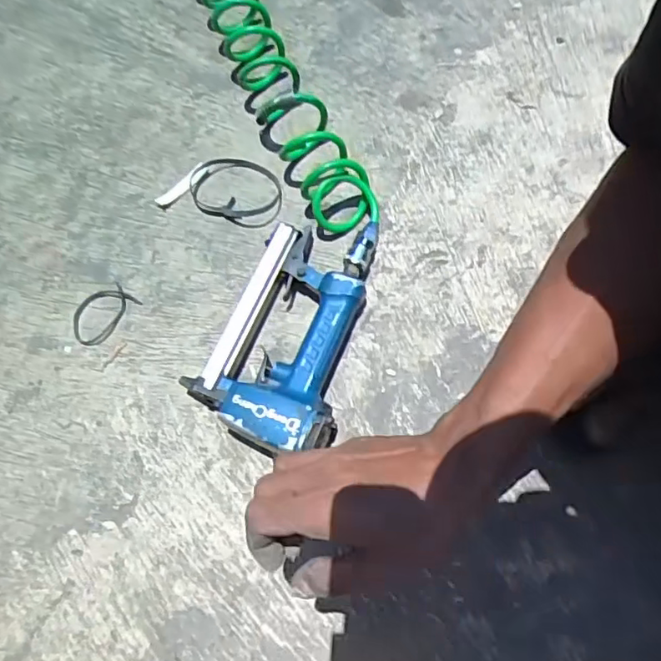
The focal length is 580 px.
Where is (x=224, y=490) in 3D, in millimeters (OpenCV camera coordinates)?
(-93, 141, 514)

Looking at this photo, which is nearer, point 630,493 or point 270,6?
point 630,493

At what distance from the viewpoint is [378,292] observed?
22.12 inches

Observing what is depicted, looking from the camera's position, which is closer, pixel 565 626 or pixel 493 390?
pixel 493 390

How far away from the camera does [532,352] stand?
32.1cm

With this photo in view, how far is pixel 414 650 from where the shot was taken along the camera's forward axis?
468 millimetres

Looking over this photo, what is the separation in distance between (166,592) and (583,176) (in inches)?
21.66

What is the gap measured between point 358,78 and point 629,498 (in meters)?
0.489

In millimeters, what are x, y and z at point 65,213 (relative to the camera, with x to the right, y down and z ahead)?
(-277, -123, 609)

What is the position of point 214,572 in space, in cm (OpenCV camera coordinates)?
(-9.9, 20.6, 49.6)

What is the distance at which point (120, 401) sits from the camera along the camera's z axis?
54.7 centimetres

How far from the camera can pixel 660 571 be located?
471 mm

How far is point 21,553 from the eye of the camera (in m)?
0.510

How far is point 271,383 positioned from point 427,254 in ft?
0.648

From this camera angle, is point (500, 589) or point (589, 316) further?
point (500, 589)

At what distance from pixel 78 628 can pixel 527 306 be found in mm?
445

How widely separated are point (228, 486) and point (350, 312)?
7.39 inches

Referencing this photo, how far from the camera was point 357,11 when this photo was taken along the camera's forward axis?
652mm

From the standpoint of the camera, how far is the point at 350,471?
1.120 ft

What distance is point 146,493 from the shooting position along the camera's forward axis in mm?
519

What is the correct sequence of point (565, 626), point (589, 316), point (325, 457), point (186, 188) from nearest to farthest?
point (589, 316)
point (325, 457)
point (565, 626)
point (186, 188)

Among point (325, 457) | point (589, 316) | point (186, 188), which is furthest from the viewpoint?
point (186, 188)

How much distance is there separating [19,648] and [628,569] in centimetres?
50.8
